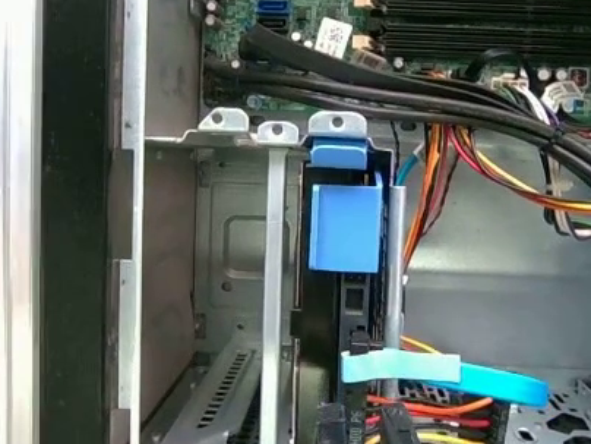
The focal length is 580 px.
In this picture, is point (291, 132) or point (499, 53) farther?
point (499, 53)

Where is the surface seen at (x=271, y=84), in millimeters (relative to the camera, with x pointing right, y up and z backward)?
(-10, 61, -253)

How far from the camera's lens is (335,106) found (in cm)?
24.3

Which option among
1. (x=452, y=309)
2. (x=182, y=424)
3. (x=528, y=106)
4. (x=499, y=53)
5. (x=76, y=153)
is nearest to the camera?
(x=76, y=153)

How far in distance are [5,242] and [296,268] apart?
243 millimetres

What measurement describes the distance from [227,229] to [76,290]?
0.171 m

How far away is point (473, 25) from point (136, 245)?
218 millimetres

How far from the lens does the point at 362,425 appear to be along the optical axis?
0.585 feet

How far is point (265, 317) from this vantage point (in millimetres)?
184

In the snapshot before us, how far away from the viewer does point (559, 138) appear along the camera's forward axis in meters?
0.241

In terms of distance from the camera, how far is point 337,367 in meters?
0.184

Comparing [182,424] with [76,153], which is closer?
[76,153]

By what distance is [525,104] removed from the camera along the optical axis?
0.877ft

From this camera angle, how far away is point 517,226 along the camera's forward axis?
1.075 ft

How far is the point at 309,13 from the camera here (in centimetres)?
30.5

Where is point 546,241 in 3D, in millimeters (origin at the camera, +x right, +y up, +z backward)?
(145, -11, -327)

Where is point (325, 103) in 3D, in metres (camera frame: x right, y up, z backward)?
(0.013, 0.050, -0.244)

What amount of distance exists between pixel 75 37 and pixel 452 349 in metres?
0.265

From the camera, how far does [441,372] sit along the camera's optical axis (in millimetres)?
169

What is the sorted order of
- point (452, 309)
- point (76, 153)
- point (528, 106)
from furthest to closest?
1. point (452, 309)
2. point (528, 106)
3. point (76, 153)

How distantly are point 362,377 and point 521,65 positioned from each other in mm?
199

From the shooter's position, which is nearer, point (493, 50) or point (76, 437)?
point (76, 437)

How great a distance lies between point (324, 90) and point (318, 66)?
1.0cm
